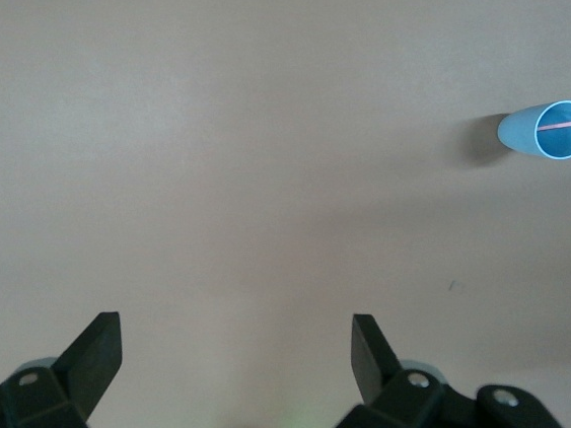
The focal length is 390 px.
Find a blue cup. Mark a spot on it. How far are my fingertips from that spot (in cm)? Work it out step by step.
Where the fingertips would meet: at (236, 337), depth ≈ 16.4 cm
Blue cup: at (558, 143), depth ≈ 56.9 cm
Forward = object depth − fingertip depth = 56.9 − 16.4 = 40.5 cm
Right of the fingertips ≈ 44.5 cm
Down from the fingertips ≈ -12.9 cm
Total distance = √(forward² + right² + down²) = √(40.5² + 44.5² + (-12.9)²) = 61.5 cm
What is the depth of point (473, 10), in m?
0.596
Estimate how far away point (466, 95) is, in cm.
61.5
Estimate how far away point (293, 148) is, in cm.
62.7
